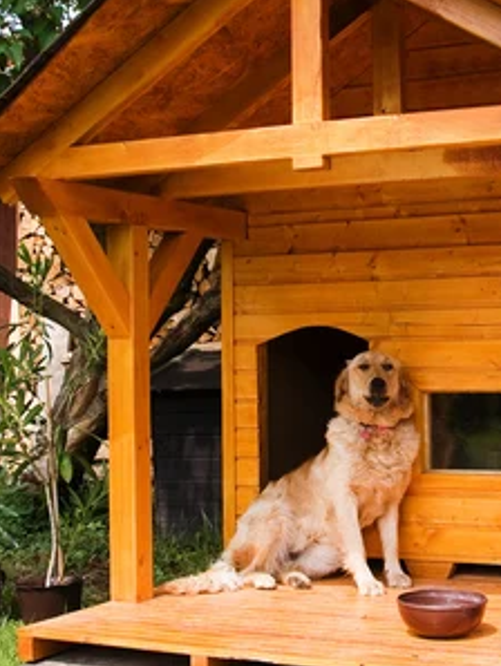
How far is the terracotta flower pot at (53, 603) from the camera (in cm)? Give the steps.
Edges: (16, 600), (81, 600)
Actual size ≈ 37.7 cm
Size in the image = 81 - 16 = 65 px
Focal length ≈ 1210 px
Distance from the camera = focal length × actual size / size in the image = 1210 × 37.7 / 65 = 701.8 cm
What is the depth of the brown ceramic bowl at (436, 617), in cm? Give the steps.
Edges: (398, 609), (485, 609)
Actual size ≈ 38.1 cm
Size in the image = 485 - 398 = 87 px
Distance from the camera = focal length × actual size / size in the image = 1210 × 38.1 / 87 = 529.9 cm
